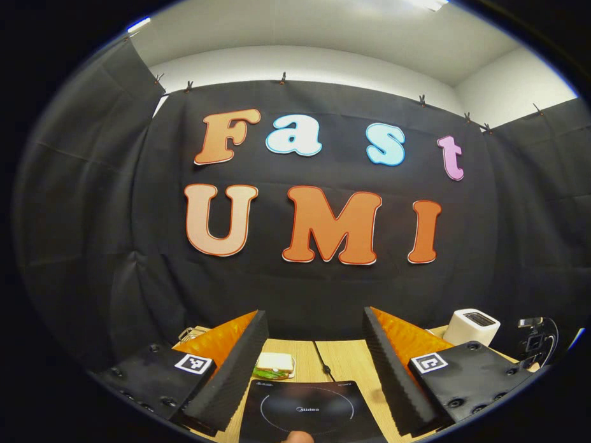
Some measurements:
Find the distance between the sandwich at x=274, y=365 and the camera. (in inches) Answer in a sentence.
The camera is separated from the sandwich at x=274, y=365 by 18.2 inches.
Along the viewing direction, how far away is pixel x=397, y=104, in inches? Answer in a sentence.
The camera is separated from pixel x=397, y=104 by 32.7 inches.
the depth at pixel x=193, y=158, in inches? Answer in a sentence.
From the lens, pixel x=193, y=158 is about 29.6 inches away.
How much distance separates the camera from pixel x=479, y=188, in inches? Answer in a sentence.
The estimated depth of pixel x=479, y=188 from the camera is 29.0 inches.
